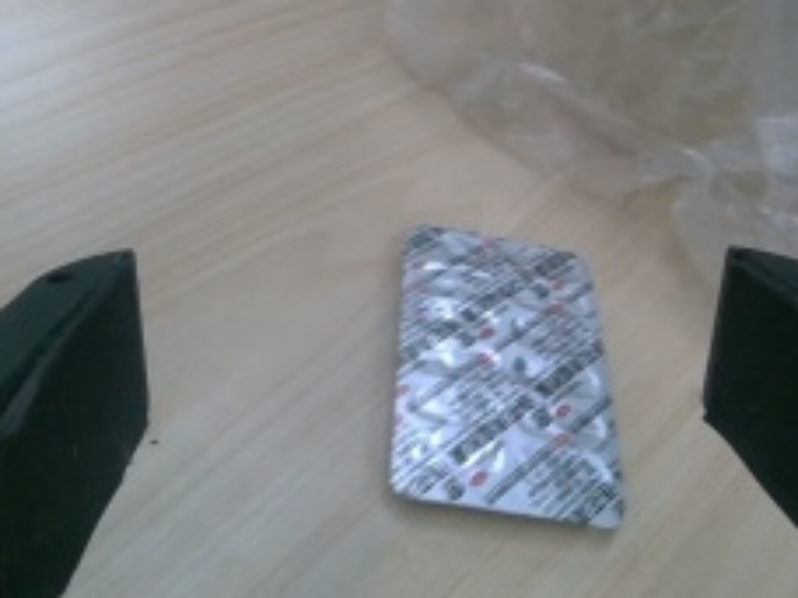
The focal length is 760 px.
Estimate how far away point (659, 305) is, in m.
0.24
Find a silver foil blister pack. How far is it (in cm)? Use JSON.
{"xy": [505, 417], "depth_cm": 18.9}
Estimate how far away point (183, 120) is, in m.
0.25
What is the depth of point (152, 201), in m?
0.23
